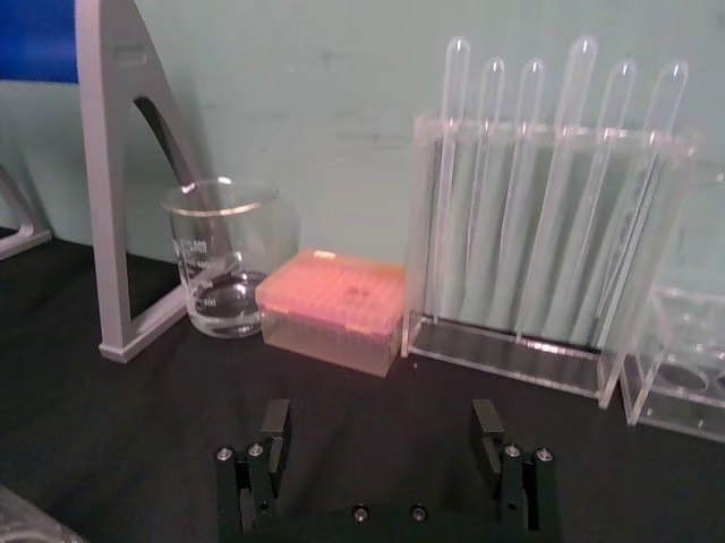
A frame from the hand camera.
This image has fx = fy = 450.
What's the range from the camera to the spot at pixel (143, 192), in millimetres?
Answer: 482 millimetres
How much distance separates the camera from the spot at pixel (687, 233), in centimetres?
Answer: 31.1 centimetres
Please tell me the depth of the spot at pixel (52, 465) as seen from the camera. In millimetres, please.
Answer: 272 millimetres
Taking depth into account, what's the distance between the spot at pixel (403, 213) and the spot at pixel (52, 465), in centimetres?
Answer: 30.5 centimetres
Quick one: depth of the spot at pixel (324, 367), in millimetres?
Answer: 352 millimetres
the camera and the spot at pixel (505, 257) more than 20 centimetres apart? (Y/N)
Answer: Y
